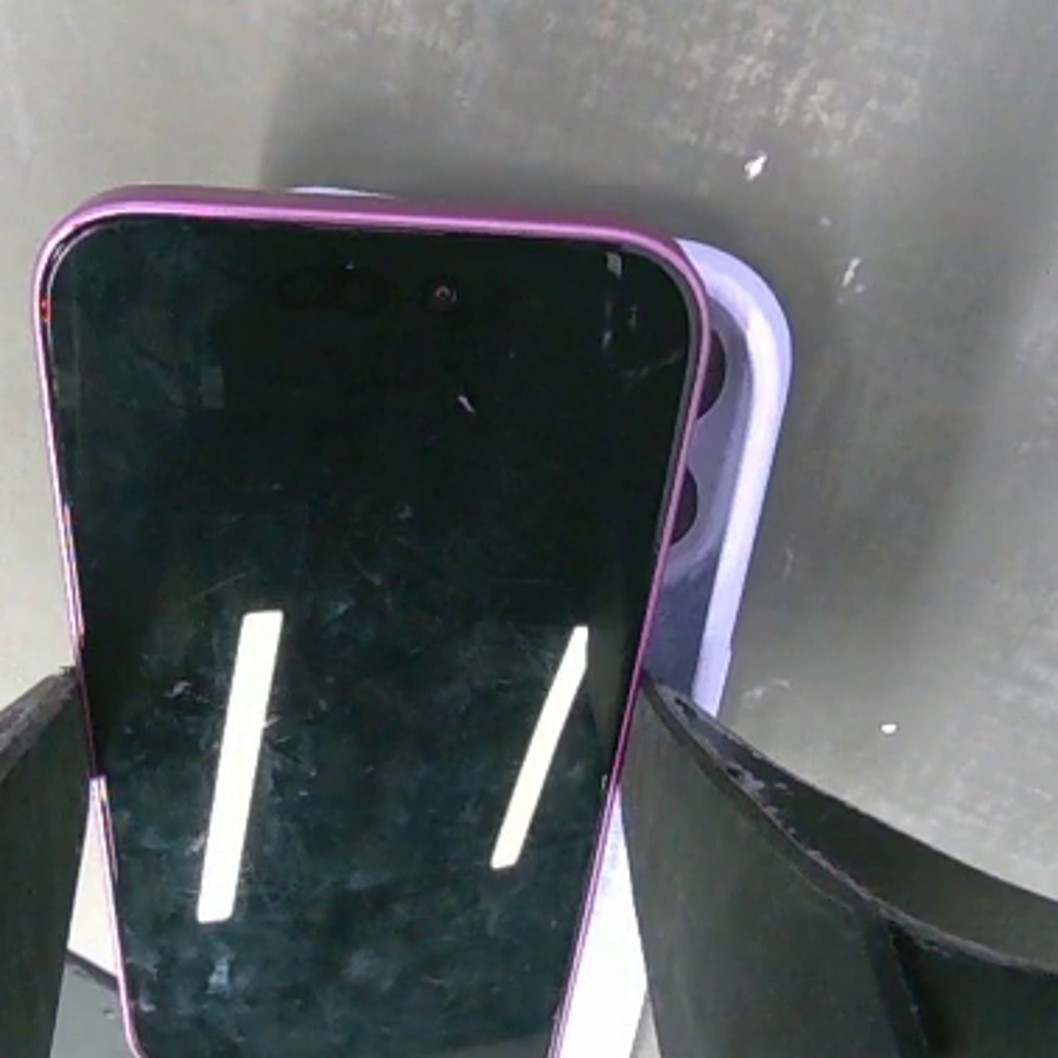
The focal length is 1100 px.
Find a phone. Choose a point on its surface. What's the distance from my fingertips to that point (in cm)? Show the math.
Where the fingertips would meet: pixel (366, 701), depth ≈ 14.9 cm
Phone: pixel (368, 438), depth ≈ 11.7 cm
Ahead = object depth - fingertip depth = 11.7 - 14.9 = -3.2 cm
Right of the fingertips ≈ 0.1 cm
Down from the fingertips ≈ -3.2 cm
Straight-line distance = sqrt(ahead^2 + right^2 + down^2) = sqrt((-3.2)^2 + 0.1^2 + (-3.2)^2) = 4.5 cm
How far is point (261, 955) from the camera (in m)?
0.152
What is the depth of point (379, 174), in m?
0.139
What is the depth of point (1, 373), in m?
0.178
